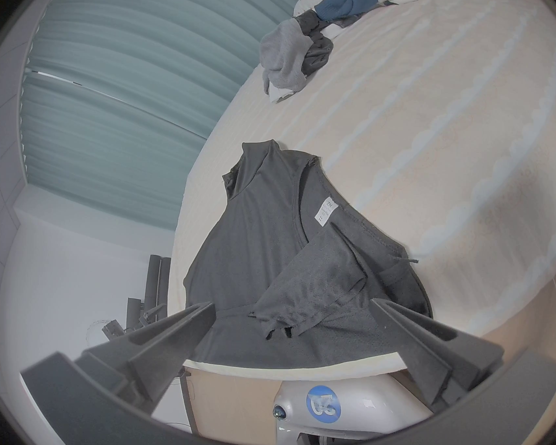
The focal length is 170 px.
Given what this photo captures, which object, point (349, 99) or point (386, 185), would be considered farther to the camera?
point (349, 99)

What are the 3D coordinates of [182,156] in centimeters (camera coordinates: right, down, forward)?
(-103.9, -70.3, 161.6)

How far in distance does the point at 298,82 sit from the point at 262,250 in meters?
0.354

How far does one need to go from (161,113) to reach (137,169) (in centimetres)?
76.5

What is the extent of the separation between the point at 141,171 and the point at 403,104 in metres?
2.317

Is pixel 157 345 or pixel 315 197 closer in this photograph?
pixel 157 345

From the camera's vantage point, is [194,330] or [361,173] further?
[361,173]

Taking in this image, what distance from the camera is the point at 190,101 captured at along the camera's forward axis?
120.6 centimetres

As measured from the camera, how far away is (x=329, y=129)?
223 mm

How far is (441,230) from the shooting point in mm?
98

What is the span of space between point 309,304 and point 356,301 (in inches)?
2.07

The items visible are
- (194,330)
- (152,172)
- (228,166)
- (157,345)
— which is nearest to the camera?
(157,345)

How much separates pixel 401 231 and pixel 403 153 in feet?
0.263

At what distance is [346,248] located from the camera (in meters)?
0.157

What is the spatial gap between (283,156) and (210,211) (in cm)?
38.0

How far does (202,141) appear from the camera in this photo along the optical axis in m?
1.536

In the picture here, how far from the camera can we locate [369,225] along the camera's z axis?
5.81 inches

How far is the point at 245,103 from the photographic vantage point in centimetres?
67.4

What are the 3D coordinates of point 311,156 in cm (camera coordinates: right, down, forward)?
(4.7, -9.3, 22.5)

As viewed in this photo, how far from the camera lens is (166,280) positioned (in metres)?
1.932

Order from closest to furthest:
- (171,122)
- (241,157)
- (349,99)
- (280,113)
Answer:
1. (349,99)
2. (280,113)
3. (241,157)
4. (171,122)

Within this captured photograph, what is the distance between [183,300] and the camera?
56.4 cm

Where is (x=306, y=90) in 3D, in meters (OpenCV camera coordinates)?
(0.058, -0.284, 0.301)
